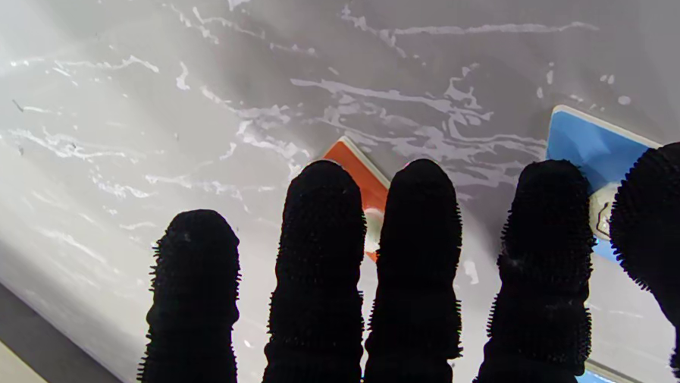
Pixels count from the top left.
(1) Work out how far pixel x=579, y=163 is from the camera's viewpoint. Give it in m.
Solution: 0.096
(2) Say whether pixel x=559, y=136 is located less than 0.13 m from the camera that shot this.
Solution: Yep.
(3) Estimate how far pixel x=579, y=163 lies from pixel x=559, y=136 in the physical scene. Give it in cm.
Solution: 0.8
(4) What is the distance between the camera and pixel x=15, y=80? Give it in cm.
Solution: 22.7
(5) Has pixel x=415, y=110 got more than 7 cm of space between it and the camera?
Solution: Yep.
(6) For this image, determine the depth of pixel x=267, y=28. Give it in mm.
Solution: 128
